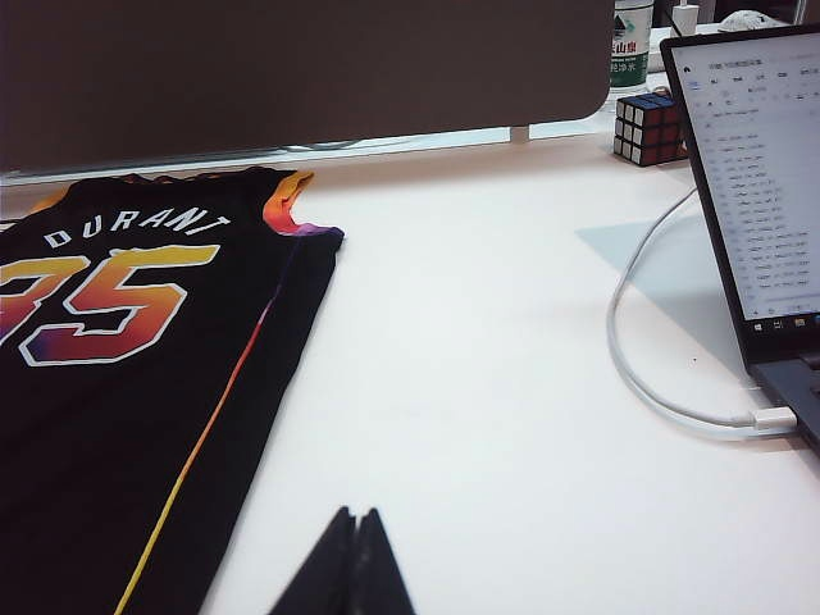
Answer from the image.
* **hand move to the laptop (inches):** right: 8.0, up: 0.3, forward: 12.5
